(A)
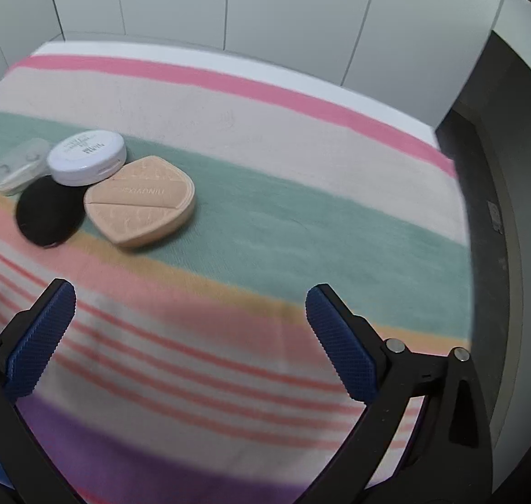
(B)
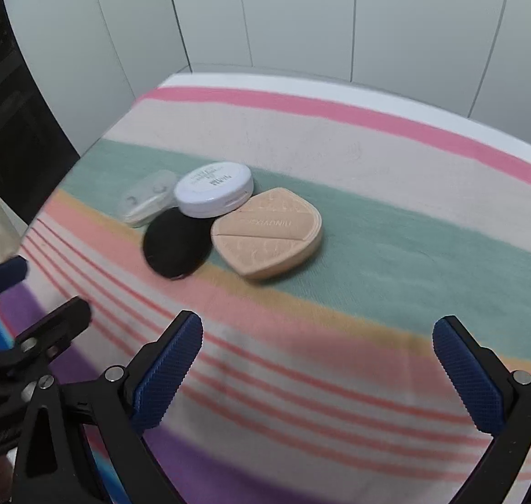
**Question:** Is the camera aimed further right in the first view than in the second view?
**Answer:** yes

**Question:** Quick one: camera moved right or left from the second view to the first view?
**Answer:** right

